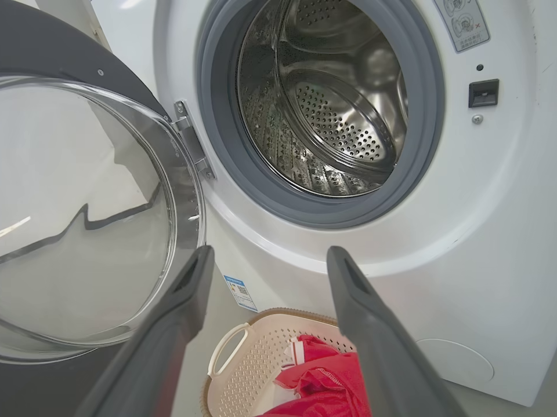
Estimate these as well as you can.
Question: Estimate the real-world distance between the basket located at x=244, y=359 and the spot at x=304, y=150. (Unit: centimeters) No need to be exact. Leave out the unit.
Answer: 45

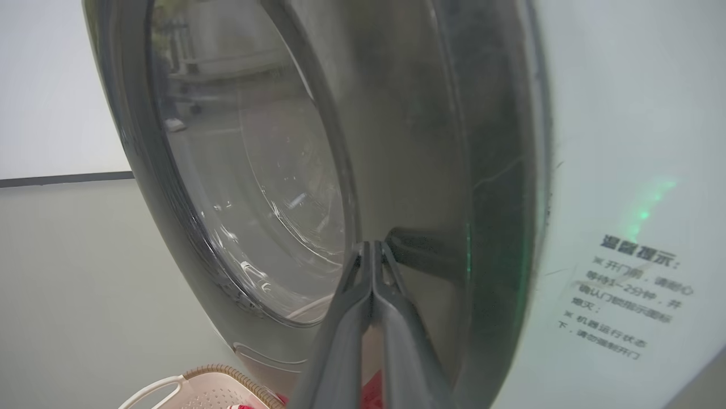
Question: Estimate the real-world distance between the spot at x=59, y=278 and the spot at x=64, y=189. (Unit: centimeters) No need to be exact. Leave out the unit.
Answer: 80

